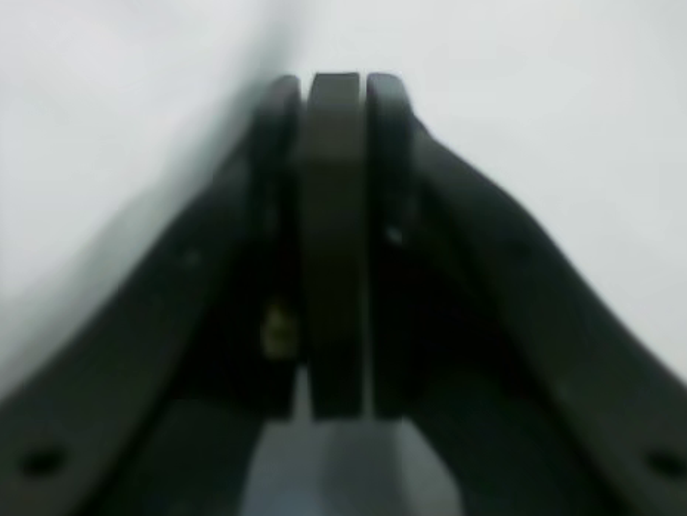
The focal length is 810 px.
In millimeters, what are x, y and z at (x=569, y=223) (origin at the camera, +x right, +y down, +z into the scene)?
(38, -6, 132)

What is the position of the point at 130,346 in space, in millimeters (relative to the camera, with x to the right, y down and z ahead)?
(-18, 7, 74)

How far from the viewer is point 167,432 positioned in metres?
0.070

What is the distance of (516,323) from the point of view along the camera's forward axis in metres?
0.073

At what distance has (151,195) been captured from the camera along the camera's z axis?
140 millimetres

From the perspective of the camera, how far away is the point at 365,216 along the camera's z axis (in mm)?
95

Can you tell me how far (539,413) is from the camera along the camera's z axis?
66 mm

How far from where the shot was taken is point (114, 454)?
0.204 feet

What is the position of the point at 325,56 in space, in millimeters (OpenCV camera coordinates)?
(-3, -34, 136)

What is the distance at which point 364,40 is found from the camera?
0.135 meters

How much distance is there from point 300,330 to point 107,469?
0.139ft

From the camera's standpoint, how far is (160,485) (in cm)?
6.9

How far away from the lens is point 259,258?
0.301ft
